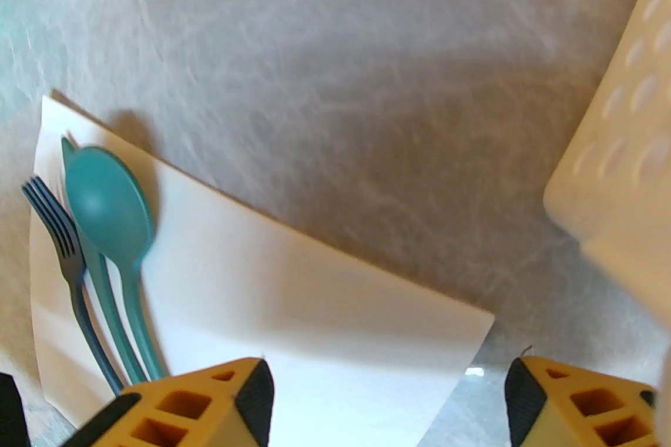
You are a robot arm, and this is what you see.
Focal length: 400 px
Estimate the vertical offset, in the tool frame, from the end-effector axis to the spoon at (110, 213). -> up by 21 millimeters
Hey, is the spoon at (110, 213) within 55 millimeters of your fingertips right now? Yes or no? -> no
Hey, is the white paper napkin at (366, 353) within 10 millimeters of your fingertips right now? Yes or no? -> no
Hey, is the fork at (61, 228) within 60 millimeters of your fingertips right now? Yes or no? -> no
